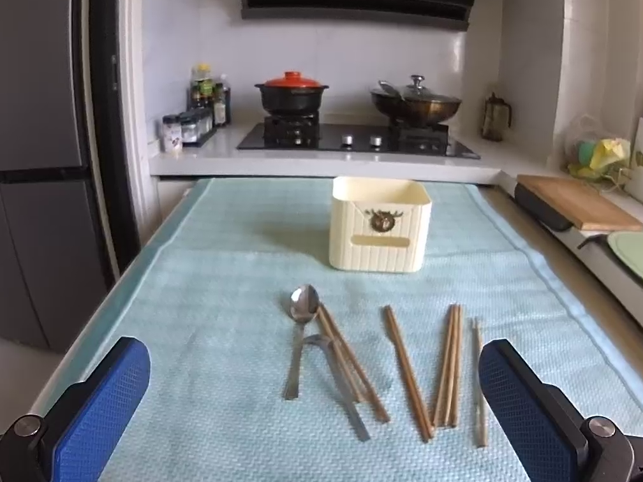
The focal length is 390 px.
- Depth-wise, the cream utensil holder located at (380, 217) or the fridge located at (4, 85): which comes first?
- The cream utensil holder.
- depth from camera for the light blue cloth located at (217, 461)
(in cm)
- 32.3 cm.
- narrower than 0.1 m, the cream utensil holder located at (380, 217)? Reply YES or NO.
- NO.
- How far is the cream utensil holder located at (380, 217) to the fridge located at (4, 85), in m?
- 1.191 m.
